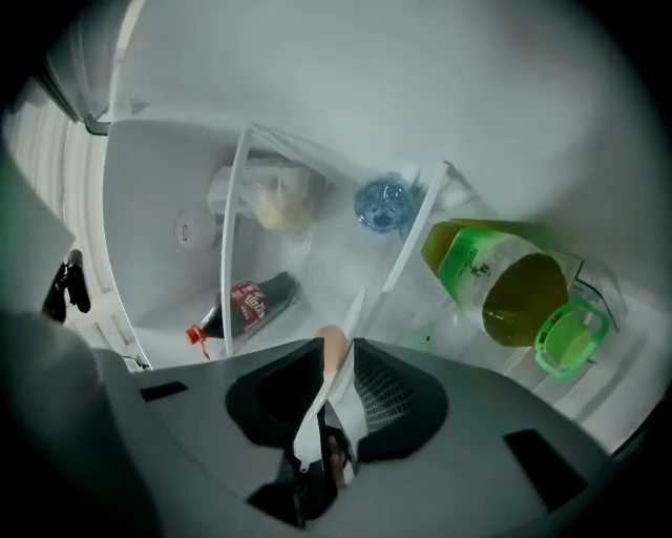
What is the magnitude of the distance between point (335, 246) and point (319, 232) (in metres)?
0.058

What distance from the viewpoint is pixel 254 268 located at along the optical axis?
511 mm

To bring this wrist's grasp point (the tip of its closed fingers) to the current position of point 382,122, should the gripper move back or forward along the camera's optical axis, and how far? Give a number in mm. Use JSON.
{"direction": "back", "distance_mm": 27}

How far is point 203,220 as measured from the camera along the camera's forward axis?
0.290 metres

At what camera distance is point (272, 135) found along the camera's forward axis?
15.2cm

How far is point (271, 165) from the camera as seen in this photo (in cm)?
24.2

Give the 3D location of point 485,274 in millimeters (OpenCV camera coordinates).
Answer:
(114, 7, 96)

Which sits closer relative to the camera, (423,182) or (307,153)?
(423,182)

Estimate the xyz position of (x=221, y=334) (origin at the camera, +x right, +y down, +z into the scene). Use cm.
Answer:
(-23.5, 13.9, 26.4)

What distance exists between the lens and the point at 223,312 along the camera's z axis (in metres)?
0.224

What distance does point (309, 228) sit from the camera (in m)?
0.431

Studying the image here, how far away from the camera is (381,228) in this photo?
20.1 cm

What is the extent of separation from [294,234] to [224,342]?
331mm

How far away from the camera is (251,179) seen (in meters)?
0.251

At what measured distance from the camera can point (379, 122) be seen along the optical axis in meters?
0.080

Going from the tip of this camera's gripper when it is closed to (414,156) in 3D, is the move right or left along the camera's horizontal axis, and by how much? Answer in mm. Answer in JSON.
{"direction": "right", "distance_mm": 70}

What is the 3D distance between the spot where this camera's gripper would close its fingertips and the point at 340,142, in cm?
17.7

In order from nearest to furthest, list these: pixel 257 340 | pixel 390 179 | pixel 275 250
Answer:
pixel 390 179 < pixel 257 340 < pixel 275 250

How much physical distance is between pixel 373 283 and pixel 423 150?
0.358 metres

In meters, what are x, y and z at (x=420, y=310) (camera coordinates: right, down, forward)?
(0.227, 0.122, 0.398)

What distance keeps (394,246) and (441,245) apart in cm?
17.7

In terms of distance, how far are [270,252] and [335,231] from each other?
0.745 ft

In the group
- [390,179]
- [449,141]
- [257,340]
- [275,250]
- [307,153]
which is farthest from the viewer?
[275,250]

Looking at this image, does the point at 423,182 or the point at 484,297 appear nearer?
the point at 484,297

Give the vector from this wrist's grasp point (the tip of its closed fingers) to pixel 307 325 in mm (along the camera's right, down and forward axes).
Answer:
(-82, 122, 340)

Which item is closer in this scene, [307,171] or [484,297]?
[484,297]

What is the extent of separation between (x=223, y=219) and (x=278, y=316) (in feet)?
0.988
